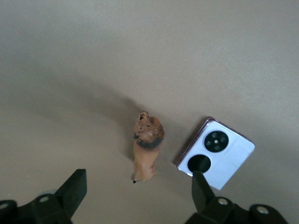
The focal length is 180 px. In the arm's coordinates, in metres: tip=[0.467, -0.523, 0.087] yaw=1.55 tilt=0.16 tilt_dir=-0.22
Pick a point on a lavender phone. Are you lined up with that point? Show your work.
Lavender phone: pixel (217, 152)
Where the gripper would land: (142, 161)
Error right in the image ≈ 0.094 m
Error up in the image ≈ -0.007 m (measured parallel to the ground, though from here the point appears above the landing spot)
Image right, in the arm's axes = (cos(yaw), sin(yaw)) = (cos(1.55), sin(1.55)) = (0.021, 1.000)
Image up, in the arm's axes = (-sin(yaw), cos(yaw)) = (-1.000, 0.021)
Move = error right · image right + error up · image up = 0.094 · (0.021, 1.000) + (-0.007) · (-1.000, 0.021) = (0.009, 0.094) m
Target = tip + move = (0.467, -0.523) + (0.009, 0.094) = (0.476, -0.429) m
Length of the move = √(0.009² + 0.094²) = 0.094 m
Lined up (within 0.02 m)? 0.094 ≥ 0.02, so no
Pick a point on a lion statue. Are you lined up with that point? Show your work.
Lion statue: pixel (147, 150)
Where the gripper would land: (142, 161)
Error right in the image ≈ 0.006 m
Error up in the image ≈ 0.017 m
Image right, in the arm's axes = (cos(yaw), sin(yaw)) = (cos(1.55), sin(1.55)) = (0.021, 1.000)
Image up, in the arm's axes = (-sin(yaw), cos(yaw)) = (-1.000, 0.021)
Move = error right · image right + error up · image up = 0.006 · (0.021, 1.000) + 0.017 · (-1.000, 0.021) = (-0.017, 0.006) m
Target = tip + move = (0.467, -0.523) + (-0.017, 0.006) = (0.450, -0.517) m
Length of the move = √((-0.017)² + 0.006²) = 0.018 m
Lined up (within 0.02 m)? 0.018 < 0.02, so yes
